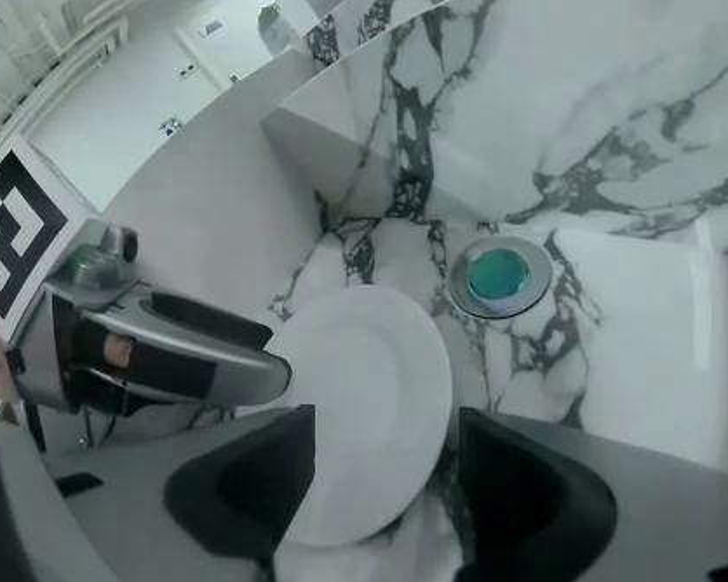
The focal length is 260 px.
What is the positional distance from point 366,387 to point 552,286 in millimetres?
115

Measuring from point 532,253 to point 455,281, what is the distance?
1.93 inches

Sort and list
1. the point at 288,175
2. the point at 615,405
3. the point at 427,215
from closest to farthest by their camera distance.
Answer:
the point at 615,405, the point at 427,215, the point at 288,175

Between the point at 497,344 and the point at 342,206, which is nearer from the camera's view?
the point at 497,344

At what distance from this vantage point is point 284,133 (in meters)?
0.206

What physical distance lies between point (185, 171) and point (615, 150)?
27.6 cm

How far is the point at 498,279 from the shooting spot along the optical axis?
138mm

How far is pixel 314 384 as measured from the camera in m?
0.165

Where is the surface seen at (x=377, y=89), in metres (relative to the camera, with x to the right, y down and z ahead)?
(0.005, -0.112, 0.123)

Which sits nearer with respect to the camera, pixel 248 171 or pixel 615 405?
pixel 615 405

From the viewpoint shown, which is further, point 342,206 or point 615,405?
point 342,206

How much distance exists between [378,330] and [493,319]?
0.214 ft

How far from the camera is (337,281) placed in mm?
223

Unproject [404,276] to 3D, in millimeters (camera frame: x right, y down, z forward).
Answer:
(29, -10, 183)

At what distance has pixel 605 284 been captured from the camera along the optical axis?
99mm

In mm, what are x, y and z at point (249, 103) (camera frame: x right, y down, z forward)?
(-106, -166, 197)

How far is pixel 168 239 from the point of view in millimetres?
186

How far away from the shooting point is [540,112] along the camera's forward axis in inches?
3.32

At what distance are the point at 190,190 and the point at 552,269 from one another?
26.3 cm

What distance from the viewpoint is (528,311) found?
0.118 meters

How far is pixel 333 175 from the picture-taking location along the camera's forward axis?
22.4 cm

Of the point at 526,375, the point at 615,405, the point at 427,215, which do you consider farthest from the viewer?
the point at 427,215

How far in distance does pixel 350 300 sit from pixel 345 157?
0.113 meters
